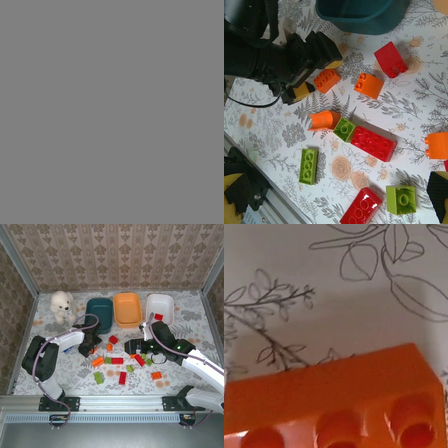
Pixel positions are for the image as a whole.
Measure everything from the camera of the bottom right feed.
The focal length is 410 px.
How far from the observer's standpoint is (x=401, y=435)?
9.1 cm

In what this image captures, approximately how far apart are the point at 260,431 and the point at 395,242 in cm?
5.0

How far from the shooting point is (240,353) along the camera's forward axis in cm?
9.8

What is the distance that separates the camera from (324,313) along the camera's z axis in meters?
0.096

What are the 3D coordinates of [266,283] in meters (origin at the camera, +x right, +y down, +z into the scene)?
(-0.016, -0.012, 0.091)

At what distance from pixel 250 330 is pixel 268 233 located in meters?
0.023

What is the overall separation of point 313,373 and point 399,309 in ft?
0.084

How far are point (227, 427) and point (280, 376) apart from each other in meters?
0.018

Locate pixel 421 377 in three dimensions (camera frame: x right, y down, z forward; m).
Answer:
(0.019, 0.009, 0.092)

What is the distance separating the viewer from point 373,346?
102 mm

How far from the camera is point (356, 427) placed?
88 millimetres

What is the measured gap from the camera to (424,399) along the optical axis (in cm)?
8.9

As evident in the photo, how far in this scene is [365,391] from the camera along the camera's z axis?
0.090 metres

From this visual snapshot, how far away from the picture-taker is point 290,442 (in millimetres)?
88

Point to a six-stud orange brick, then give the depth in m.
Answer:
(332, 432), 0.086 m
